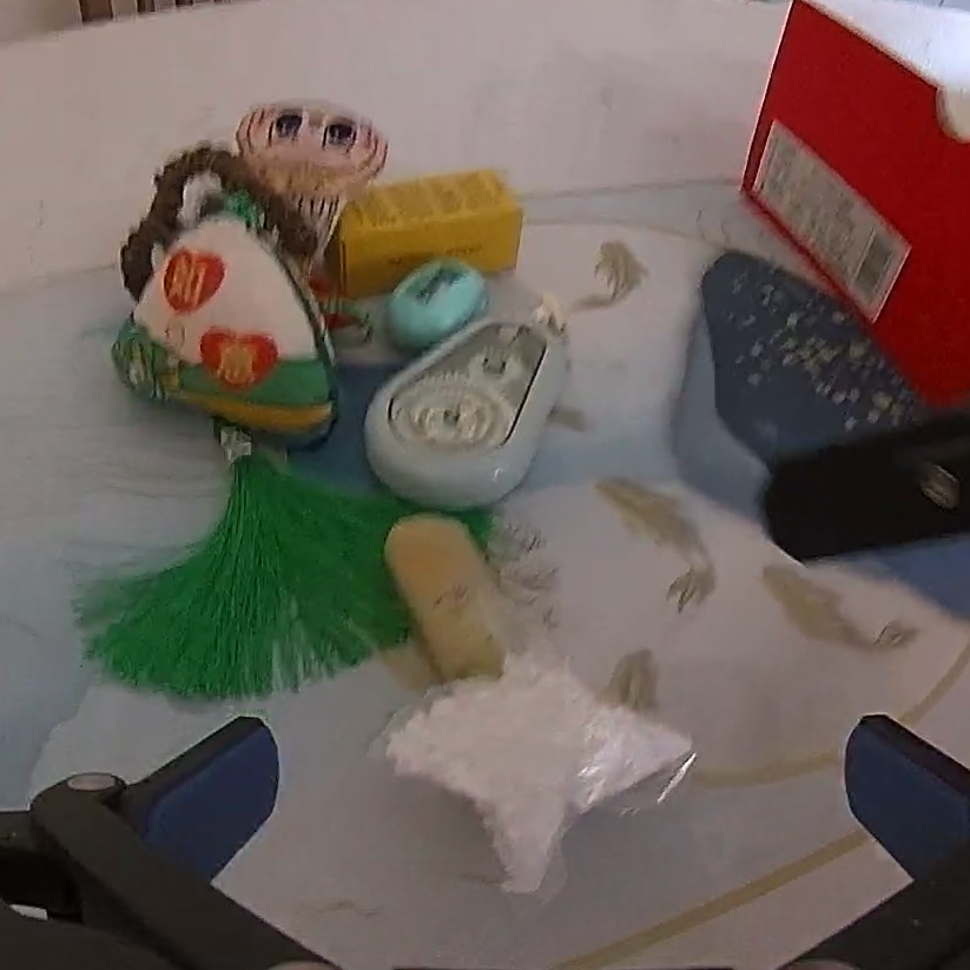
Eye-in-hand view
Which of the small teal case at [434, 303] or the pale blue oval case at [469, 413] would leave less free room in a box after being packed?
the pale blue oval case
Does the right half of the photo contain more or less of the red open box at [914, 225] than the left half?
more
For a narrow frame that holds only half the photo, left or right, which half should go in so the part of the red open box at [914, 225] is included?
right
